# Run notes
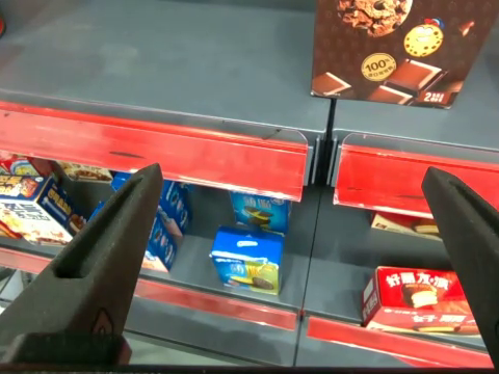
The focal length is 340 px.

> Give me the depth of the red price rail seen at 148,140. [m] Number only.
0.236
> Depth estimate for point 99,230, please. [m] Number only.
0.091
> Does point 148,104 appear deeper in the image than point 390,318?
nope
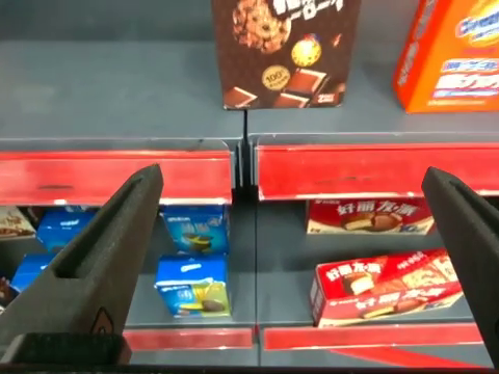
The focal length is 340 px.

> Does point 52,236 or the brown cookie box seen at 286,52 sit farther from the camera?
point 52,236
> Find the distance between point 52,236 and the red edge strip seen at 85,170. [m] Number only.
0.364
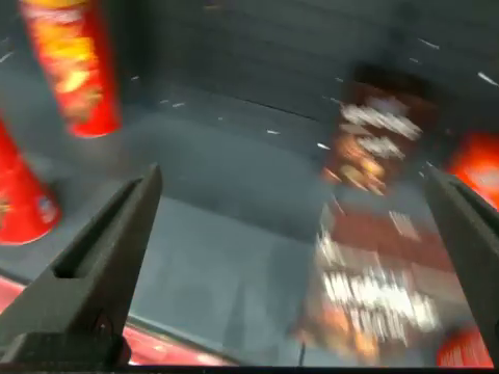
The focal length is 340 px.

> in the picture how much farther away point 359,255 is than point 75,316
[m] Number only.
0.159
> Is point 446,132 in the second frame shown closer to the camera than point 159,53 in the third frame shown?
yep
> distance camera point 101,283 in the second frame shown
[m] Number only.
0.078
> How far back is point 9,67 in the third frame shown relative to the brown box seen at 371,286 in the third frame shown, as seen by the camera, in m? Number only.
0.330
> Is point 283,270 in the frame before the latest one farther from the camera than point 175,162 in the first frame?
yep
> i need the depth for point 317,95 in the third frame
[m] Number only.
0.447
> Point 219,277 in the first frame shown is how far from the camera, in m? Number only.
0.579
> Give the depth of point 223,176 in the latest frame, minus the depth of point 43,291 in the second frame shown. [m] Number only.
0.367
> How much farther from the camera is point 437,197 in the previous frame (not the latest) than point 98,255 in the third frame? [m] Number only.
0.025
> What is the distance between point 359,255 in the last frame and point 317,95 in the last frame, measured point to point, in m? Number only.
0.277
